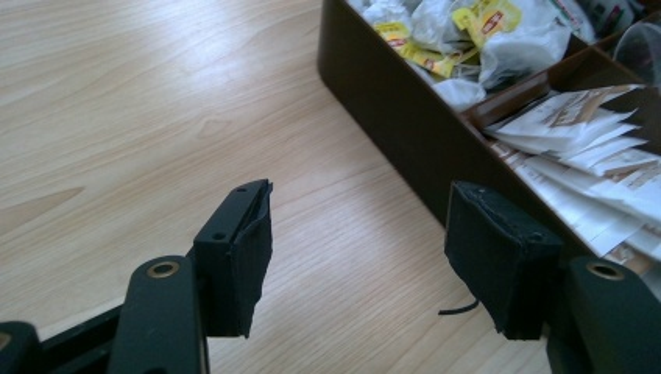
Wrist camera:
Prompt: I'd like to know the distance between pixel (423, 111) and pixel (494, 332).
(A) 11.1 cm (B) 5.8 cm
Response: A

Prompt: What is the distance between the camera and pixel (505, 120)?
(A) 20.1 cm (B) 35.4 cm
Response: A

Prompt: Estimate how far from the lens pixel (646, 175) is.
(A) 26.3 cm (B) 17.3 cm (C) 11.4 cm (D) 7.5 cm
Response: B

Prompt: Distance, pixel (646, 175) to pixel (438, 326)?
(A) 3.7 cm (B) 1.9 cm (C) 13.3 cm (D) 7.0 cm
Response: C

